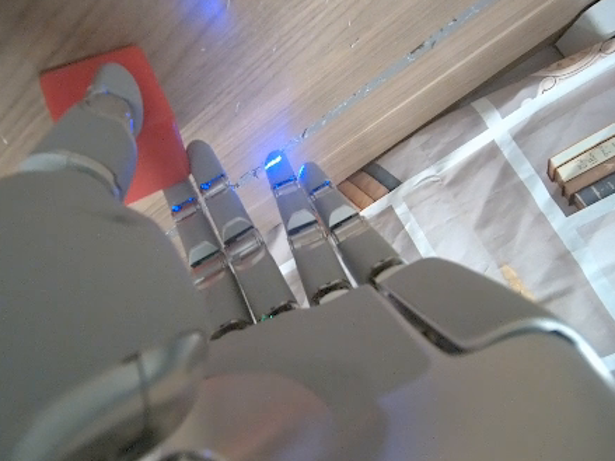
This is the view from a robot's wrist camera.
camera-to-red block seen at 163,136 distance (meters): 0.122
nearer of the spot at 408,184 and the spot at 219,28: spot at 219,28
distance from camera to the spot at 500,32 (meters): 0.342
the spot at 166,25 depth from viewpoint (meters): 0.126
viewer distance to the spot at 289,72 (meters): 0.200
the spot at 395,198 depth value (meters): 0.500
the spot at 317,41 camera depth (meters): 0.190
